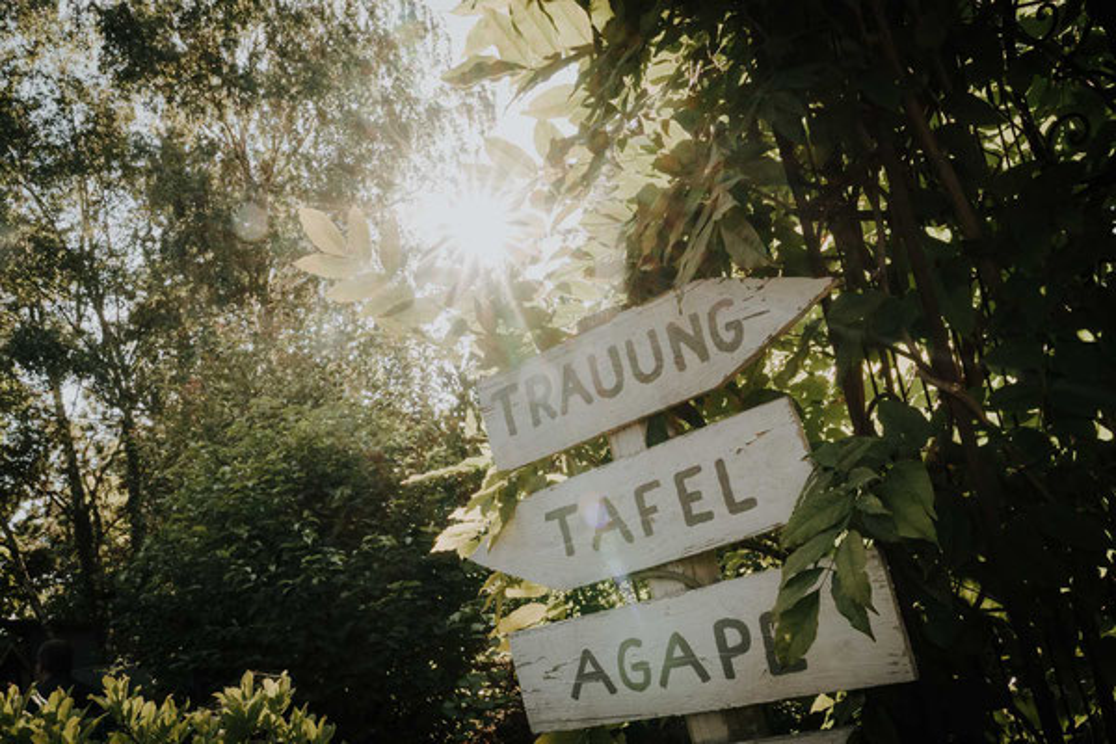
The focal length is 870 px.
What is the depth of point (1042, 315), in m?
0.93
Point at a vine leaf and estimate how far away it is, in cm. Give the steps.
Pixel: (910, 501)
Edge pixels: (899, 462), (921, 538)
Span in the image = sqrt((921 - 899)**2 + (538 - 462)**2) = 79 px
True span ~ 7.8 cm
Depth = focal length * true span / span in the image = 870 * 7.8 / 79 = 85.9 cm
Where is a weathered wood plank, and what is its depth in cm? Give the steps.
Pixel: (698, 657)
Edge pixels: (519, 676), (903, 635)
Span in the image = sqrt((903 - 519)**2 + (676 - 635)**2) = 386 px
True span ~ 51.9 cm
Depth = focal length * true span / span in the image = 870 * 51.9 / 386 = 117.0 cm
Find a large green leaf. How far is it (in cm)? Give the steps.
Pixel: (797, 629)
Edge pixels: (783, 663), (815, 590)
Span in the image = sqrt((815 - 783)**2 + (663 - 590)**2) = 80 px
True span ~ 7.8 cm
Depth = focal length * true span / span in the image = 870 * 7.8 / 80 = 84.8 cm
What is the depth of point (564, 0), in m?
1.19
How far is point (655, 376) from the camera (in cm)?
122.9
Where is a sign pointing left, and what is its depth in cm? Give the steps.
Pixel: (661, 503)
Edge pixels: (486, 566), (806, 451)
Span in the image = sqrt((806 - 486)**2 + (566 - 451)**2) = 340 px
True span ~ 47.1 cm
Depth = focal length * true span / span in the image = 870 * 47.1 / 340 = 120.5 cm
